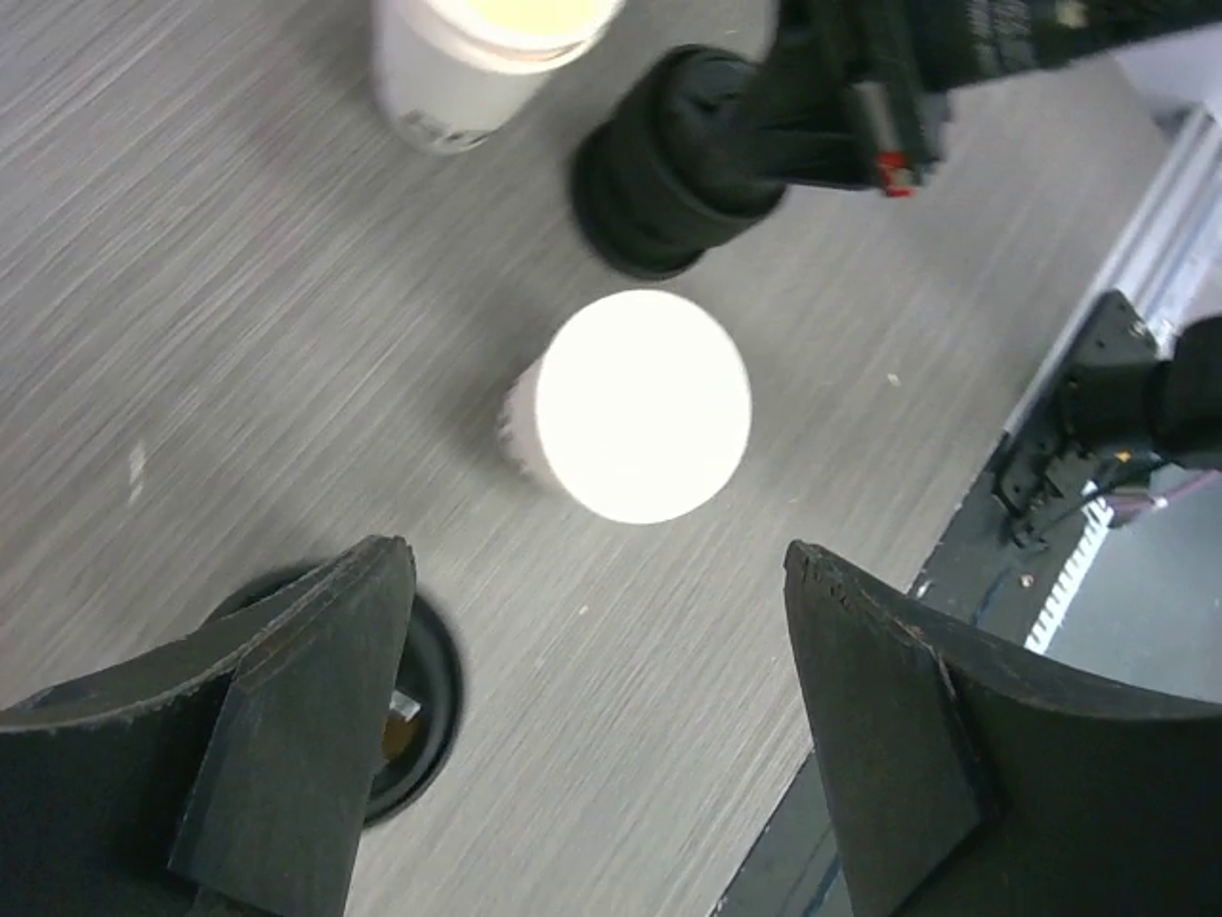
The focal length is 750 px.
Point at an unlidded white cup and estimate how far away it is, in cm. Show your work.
Position in the image: (631, 419)
Edges: (553, 340), (724, 484)
Apparent span = sqrt((724 - 553)**2 + (484 - 340)**2) = 224 px
Real span ~ 8.8 cm
Depth = focal length * real span / apparent span = 750 * 8.8 / 224 = 29.5 cm
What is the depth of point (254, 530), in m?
0.331
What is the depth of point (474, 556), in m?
0.370
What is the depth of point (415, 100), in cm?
31.8
